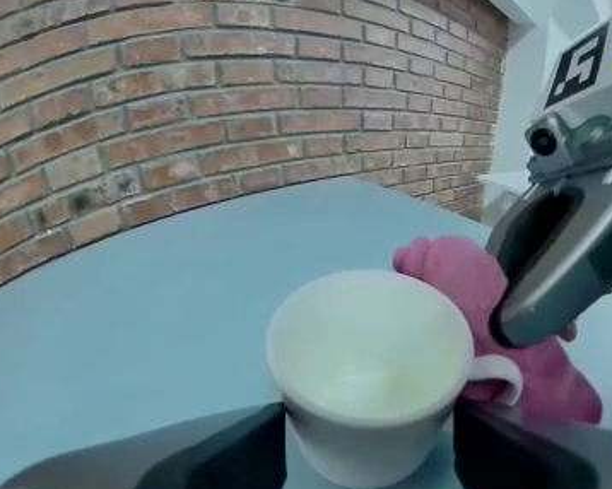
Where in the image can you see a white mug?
[371, 368]

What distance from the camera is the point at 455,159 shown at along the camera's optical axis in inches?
34.58

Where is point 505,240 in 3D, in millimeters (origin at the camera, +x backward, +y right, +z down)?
(-117, 110, -5)

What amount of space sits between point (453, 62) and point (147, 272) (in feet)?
3.275

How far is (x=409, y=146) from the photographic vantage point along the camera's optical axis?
741 millimetres

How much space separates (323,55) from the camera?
1.720ft

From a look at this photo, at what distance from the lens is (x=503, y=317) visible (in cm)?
7.6

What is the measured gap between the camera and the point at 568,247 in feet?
0.216

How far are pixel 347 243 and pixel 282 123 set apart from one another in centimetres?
34.6

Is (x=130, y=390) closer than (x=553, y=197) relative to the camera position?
No

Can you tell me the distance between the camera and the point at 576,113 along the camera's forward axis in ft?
0.267

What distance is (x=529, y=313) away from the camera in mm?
70

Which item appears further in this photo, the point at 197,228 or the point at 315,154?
the point at 315,154

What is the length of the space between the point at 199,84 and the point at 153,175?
18.6 centimetres

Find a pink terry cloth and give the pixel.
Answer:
[561,382]

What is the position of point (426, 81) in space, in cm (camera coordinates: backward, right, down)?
(-66.9, 34.0, -51.0)

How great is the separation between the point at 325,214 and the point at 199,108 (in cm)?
31.5

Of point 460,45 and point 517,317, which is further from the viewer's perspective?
point 460,45

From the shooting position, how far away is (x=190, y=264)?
0.344 meters
